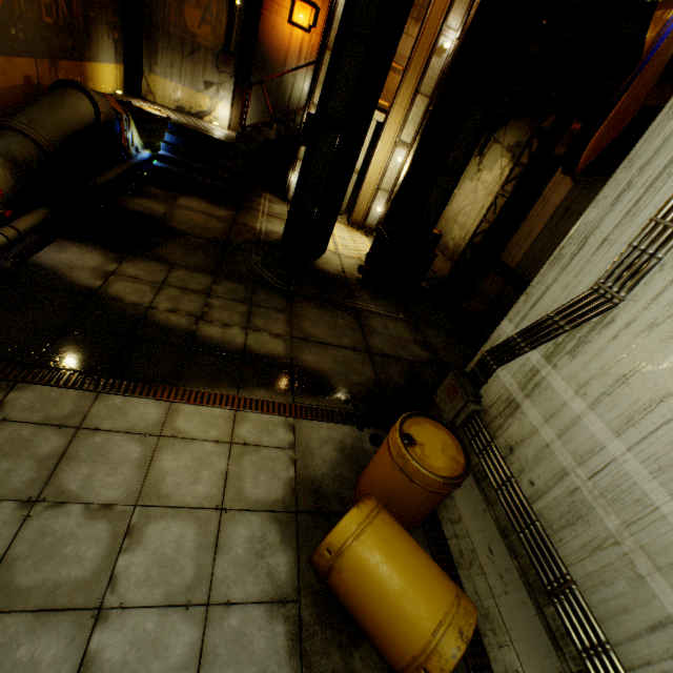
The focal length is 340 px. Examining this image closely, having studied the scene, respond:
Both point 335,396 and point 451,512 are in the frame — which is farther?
point 335,396

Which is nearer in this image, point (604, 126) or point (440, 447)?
point (440, 447)

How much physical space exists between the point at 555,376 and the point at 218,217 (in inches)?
332

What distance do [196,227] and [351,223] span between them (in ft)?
21.0

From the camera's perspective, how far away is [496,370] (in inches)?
163

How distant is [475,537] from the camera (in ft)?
12.5

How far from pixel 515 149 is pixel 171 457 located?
37.3ft

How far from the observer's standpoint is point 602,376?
118 inches

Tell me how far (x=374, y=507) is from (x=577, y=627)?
1869 mm

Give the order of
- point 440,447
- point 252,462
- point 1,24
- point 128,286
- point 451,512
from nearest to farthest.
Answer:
point 440,447, point 252,462, point 451,512, point 128,286, point 1,24

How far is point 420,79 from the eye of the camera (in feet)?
34.0

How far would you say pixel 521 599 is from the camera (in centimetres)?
326

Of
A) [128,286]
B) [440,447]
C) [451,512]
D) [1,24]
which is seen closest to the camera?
[440,447]

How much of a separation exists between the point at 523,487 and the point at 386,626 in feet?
6.43

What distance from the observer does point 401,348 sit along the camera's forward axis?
6.82 meters

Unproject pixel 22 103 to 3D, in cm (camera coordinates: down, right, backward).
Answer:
(-486, -656, -703)

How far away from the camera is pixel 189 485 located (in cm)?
334

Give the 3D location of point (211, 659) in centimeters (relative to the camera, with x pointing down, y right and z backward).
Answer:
(235, -90, -244)

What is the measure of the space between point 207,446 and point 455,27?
1274 cm

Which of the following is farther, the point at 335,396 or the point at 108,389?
the point at 335,396

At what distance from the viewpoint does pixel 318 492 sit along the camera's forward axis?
375cm

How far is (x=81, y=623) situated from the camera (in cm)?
237

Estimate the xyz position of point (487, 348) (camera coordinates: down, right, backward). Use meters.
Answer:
(0.16, 1.96, -4.38)
